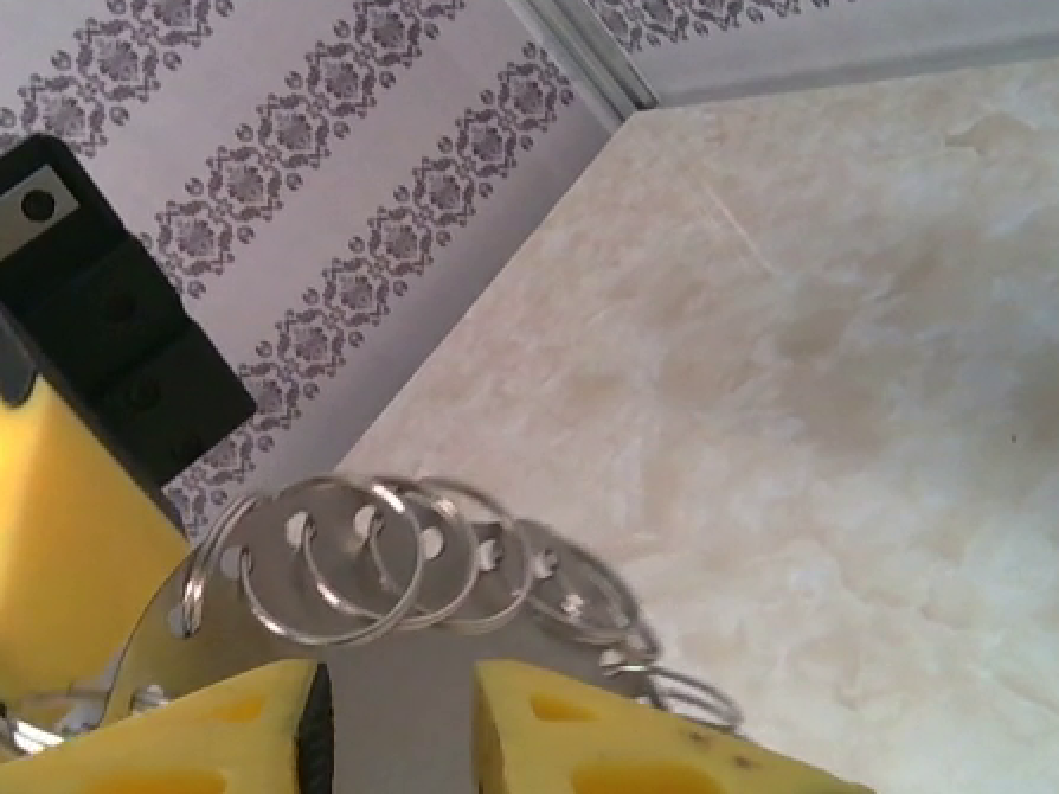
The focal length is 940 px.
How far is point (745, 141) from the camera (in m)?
0.659
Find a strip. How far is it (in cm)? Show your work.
Location: (247, 178)
Opposite edges: (285, 82), (346, 139)
Apparent size = √((346 - 285)² + (139 - 82)²) = 83 px
True size ≈ 6.8 cm
Depth = focal length × true size / apparent size = 940 × 6.8 / 83 = 77.0 cm
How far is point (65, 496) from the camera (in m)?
0.115
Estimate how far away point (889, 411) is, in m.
0.412
